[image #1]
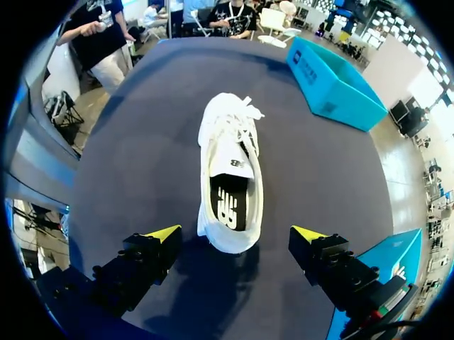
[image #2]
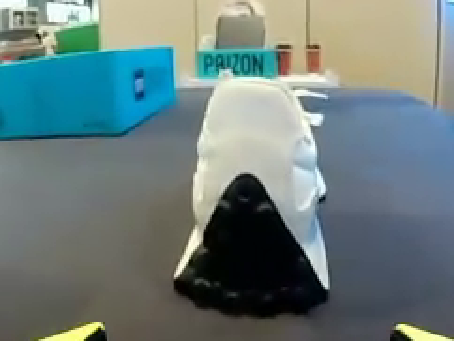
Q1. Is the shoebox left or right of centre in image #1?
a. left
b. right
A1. b

